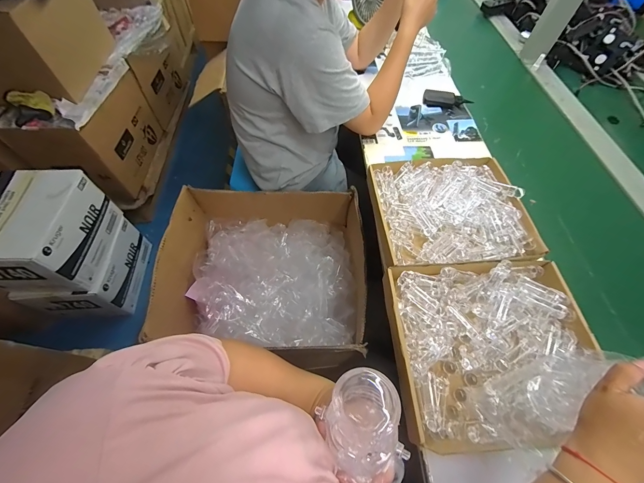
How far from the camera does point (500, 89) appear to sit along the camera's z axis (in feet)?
3.05

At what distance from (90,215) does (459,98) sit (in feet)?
4.43

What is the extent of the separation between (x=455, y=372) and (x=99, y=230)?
4.276 ft

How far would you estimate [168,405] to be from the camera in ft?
0.77

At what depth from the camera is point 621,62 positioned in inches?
37.16

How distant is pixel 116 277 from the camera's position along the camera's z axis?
3.921 ft

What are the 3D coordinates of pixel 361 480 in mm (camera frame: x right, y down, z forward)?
(46, 274, 328)

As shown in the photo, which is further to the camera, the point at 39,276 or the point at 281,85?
the point at 39,276

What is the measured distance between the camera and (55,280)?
3.252ft

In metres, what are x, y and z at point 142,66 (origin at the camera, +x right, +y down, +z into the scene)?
(-0.968, -0.944, 1.527)

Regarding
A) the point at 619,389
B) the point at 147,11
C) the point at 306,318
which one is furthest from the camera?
the point at 147,11

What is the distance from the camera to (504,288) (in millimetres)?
505

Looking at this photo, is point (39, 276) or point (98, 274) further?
point (98, 274)

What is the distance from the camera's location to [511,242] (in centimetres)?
57.4

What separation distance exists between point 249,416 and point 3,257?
3.774 ft

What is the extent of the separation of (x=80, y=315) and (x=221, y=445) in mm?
1364

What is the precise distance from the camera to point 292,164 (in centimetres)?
86.8

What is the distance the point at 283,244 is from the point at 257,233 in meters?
0.12

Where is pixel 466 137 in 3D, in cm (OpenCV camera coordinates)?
(40.4, -29.2, 79.2)

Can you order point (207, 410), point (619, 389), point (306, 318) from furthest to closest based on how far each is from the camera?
point (306, 318), point (619, 389), point (207, 410)

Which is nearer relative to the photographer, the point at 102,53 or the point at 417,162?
the point at 417,162

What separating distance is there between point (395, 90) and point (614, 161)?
0.65 m

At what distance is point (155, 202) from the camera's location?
1772mm
